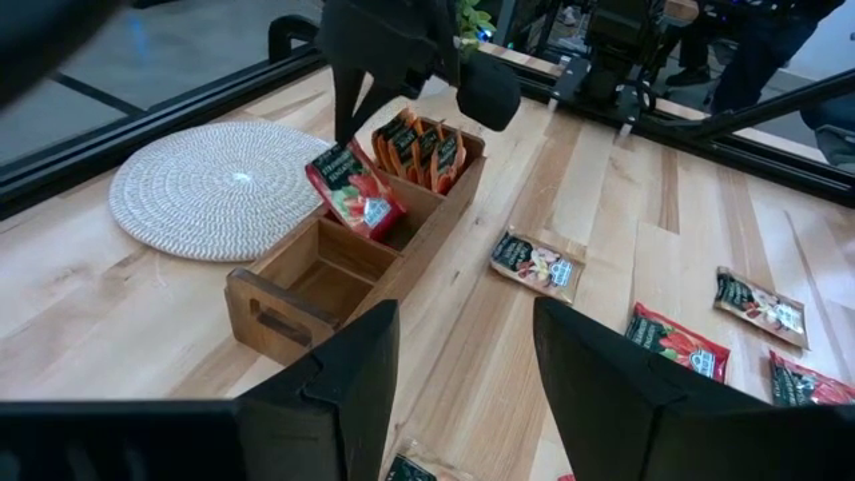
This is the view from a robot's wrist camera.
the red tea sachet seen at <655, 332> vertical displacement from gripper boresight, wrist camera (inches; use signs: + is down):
4.9
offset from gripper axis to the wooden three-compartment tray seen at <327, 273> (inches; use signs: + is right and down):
-3.4, 2.9
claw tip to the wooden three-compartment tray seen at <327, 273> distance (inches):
9.0
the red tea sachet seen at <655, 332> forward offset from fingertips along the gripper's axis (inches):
7.8
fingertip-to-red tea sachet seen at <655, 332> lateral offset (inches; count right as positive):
6.5
